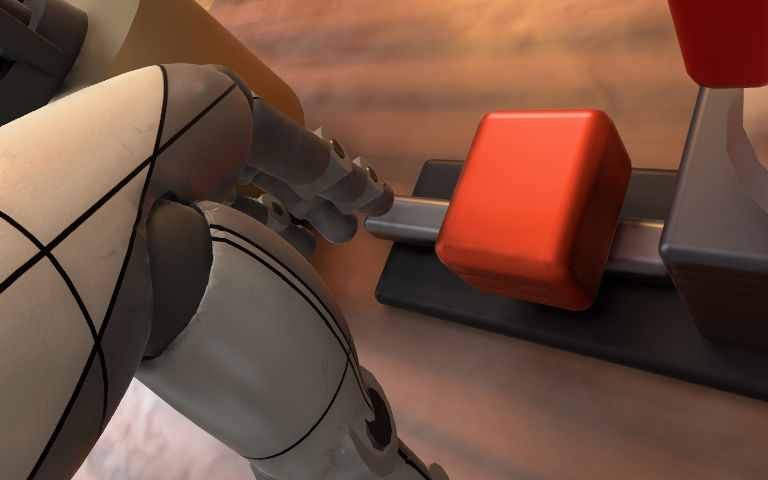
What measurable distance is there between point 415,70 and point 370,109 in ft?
0.131

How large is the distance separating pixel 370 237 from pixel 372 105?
10.5cm

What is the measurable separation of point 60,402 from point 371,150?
0.333 meters

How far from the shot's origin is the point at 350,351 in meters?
0.105

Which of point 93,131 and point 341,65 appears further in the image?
point 341,65

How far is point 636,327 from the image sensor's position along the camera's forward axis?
0.233 meters

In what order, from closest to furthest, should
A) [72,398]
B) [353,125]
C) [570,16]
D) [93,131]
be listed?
1. [72,398]
2. [93,131]
3. [570,16]
4. [353,125]

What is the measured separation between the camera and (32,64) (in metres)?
0.276

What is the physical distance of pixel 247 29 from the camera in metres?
0.553

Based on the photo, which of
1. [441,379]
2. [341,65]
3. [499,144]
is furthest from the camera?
[341,65]

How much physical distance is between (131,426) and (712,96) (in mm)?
394

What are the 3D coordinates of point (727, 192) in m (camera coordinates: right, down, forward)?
(0.091, -0.013, 0.154)

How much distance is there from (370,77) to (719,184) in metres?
0.297

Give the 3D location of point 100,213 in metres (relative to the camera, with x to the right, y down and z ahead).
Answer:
(-0.035, -0.003, 0.072)

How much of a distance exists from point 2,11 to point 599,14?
11.81 inches

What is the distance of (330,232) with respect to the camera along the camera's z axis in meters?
0.224

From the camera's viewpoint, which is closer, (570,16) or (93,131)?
(93,131)

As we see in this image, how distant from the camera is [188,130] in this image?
10.0cm

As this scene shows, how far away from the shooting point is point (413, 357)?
11.79 inches

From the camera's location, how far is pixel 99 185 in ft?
0.247

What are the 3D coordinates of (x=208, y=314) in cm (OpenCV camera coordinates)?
(-2.5, 1.1, 8.3)

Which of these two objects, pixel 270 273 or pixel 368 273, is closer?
pixel 270 273

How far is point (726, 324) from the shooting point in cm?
19.0
